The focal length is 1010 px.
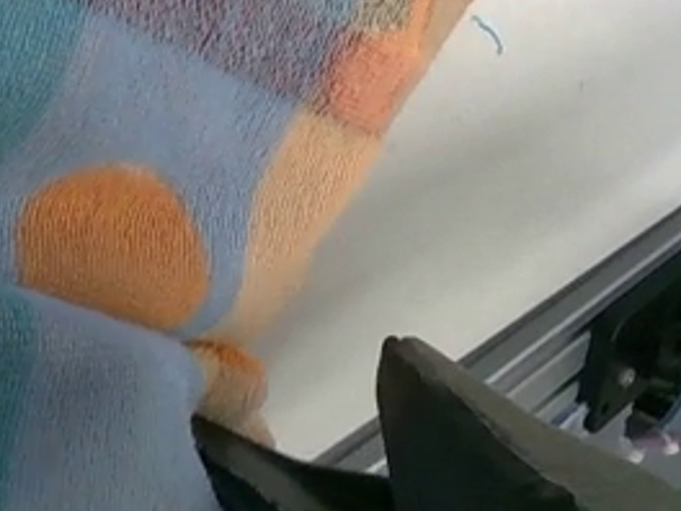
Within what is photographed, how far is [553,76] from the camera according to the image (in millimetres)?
349

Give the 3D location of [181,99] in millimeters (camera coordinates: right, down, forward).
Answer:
(-32, -32, 201)

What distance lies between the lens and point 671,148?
460 mm

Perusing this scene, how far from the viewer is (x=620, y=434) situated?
0.573 metres

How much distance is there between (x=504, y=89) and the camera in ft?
1.077

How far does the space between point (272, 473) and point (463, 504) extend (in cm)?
10.3

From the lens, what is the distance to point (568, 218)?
1.345 ft

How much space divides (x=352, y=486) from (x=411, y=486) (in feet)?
0.299

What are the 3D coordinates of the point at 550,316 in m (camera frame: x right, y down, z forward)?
(0.087, 0.025, 0.448)

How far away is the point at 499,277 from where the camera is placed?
0.387 m

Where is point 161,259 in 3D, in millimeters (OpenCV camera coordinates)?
(-38, 1, 212)

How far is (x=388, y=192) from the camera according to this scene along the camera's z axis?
30.4 centimetres

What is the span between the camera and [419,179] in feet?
1.028

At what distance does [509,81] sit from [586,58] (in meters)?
0.047

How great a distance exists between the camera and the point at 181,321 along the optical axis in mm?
223

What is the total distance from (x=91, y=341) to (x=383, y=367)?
2.26 inches

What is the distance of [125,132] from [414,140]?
0.410ft
